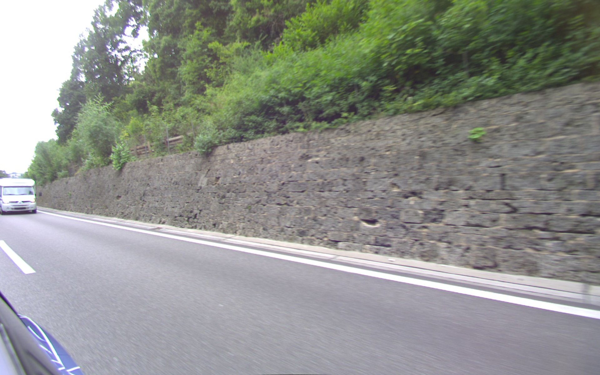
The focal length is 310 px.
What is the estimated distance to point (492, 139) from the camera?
224 inches

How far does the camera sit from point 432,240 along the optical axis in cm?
589

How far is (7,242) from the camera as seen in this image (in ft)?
31.7

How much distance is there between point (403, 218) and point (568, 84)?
3.45m

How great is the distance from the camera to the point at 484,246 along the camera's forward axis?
17.6 feet

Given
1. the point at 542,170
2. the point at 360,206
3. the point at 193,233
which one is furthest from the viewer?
the point at 193,233

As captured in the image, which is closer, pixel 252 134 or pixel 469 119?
pixel 469 119

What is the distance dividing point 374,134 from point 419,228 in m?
2.43

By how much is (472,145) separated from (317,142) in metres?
3.82

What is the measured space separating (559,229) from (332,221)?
4.15 m

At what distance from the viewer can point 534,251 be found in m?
4.88

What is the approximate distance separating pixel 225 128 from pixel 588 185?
10.6 m

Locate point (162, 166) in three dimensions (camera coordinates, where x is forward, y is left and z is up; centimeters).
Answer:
(1444, 615, 91)

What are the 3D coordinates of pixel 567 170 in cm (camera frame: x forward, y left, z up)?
(491, -429, 25)

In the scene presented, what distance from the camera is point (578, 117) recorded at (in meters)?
4.96

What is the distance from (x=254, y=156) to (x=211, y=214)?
2.61 meters

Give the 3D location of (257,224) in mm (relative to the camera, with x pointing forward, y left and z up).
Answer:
(9230, 1137, -1104)

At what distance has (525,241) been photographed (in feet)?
16.3

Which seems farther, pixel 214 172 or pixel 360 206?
pixel 214 172

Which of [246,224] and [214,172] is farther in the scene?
[214,172]

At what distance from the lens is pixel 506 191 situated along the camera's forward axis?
5278 millimetres

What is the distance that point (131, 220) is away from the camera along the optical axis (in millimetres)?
15315

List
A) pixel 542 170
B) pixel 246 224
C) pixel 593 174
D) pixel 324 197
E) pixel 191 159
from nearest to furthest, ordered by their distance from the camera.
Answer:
1. pixel 593 174
2. pixel 542 170
3. pixel 324 197
4. pixel 246 224
5. pixel 191 159
